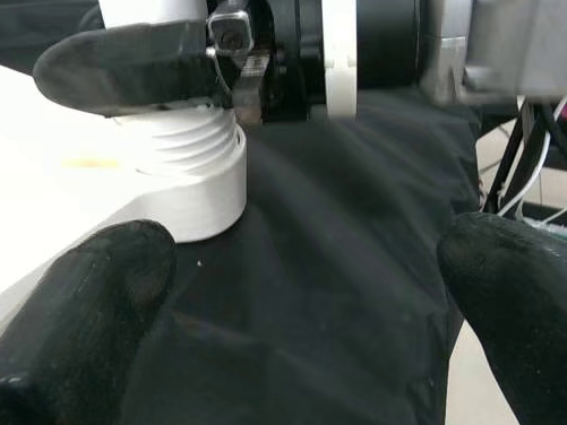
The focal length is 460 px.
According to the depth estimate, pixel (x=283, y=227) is 8.9 inches from the camera.
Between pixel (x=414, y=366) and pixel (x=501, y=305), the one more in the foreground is pixel (x=501, y=305).
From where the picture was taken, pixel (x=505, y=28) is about 4.6 inches away.
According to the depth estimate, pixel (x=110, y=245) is 3.2 inches from the camera.
